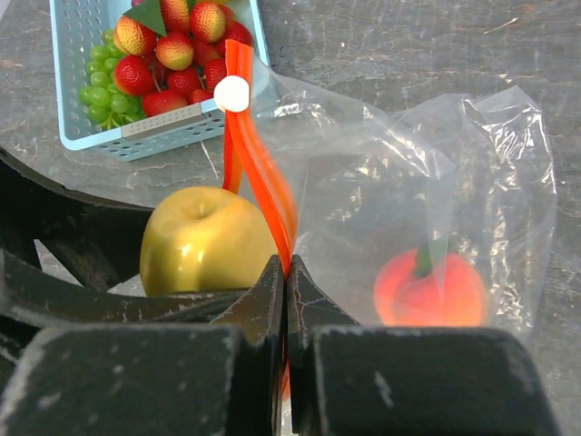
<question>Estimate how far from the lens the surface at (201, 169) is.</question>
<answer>The distance between the camera and the surface at (201, 169) comes out to 389 millimeters.</answer>
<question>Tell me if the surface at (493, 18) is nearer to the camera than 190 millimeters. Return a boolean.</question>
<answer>false</answer>
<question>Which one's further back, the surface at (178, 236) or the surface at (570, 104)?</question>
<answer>Between the surface at (178, 236) and the surface at (570, 104), the greater distance from the camera belongs to the surface at (570, 104).</answer>
